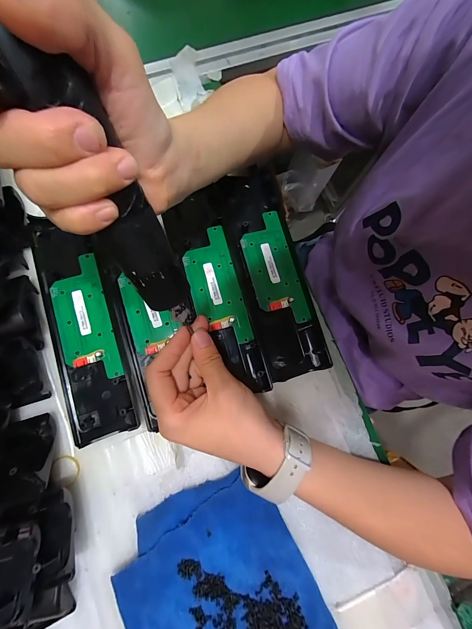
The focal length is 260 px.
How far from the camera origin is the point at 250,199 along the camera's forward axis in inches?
12.82

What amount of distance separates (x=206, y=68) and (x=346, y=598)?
64.4 centimetres

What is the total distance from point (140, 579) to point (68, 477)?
0.376 ft

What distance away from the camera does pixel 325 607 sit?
25.5 centimetres

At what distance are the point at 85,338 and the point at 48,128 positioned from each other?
0.220 metres

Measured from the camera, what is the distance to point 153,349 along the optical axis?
27.7 centimetres

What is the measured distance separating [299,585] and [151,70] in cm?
62.5

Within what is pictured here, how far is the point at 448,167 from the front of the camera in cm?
19.7

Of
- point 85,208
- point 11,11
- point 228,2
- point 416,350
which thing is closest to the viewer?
point 11,11

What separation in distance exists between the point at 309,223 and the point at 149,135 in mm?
1162

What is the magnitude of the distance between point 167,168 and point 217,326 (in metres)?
0.163

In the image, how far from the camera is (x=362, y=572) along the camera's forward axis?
0.266 m

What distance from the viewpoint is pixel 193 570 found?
25.3 cm

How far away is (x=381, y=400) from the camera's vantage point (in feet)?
1.435

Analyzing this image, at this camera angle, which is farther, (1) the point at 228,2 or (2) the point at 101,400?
(1) the point at 228,2

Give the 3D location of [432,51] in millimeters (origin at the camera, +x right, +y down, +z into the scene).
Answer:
(136, -182, 183)

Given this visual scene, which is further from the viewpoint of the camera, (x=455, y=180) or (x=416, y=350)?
(x=416, y=350)

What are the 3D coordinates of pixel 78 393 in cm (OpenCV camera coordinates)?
(-16.4, 8.2, 27.5)

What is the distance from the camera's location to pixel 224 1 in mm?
408

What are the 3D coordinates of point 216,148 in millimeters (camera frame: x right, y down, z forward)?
(-15, -131, 208)

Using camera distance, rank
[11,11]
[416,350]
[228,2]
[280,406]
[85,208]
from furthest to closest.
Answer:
[228,2] → [280,406] → [416,350] → [85,208] → [11,11]

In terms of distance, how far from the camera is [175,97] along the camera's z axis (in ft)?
1.122

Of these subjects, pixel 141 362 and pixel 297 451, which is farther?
pixel 141 362
